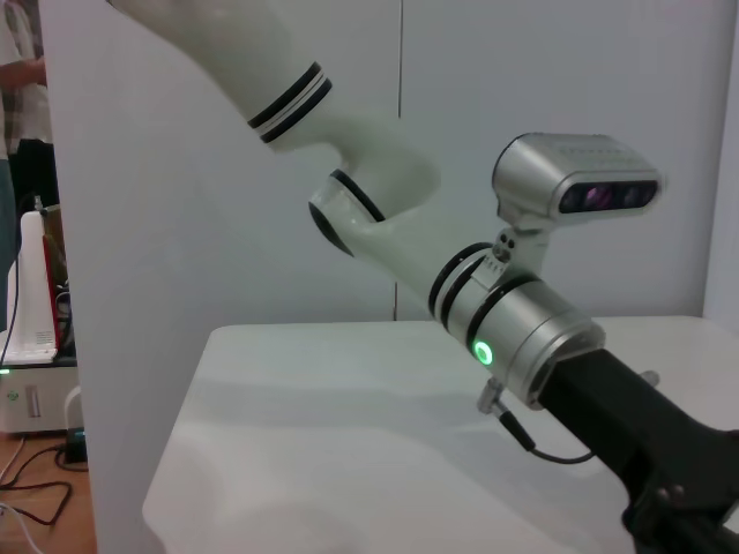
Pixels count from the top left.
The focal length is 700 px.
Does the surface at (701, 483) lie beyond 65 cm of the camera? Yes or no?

No.

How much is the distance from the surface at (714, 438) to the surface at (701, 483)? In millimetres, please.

33 mm.

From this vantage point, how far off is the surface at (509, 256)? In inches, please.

16.8 in.

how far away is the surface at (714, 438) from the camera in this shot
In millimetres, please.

367 mm.

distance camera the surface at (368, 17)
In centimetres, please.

84.8 cm.

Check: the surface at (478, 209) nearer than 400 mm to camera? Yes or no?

No.

